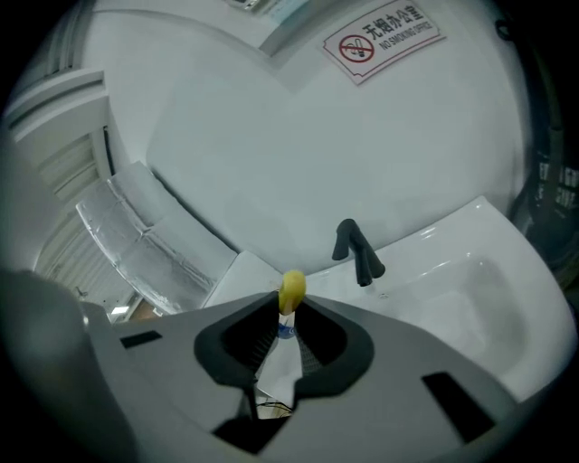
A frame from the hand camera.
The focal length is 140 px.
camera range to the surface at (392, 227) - 32.3 cm
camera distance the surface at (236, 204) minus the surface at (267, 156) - 12.3 cm
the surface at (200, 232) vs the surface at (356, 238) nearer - The surface at (356, 238)
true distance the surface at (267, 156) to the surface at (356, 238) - 27.9 cm
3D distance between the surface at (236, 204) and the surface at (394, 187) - 45.6 cm
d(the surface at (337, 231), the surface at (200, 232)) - 53.8 cm
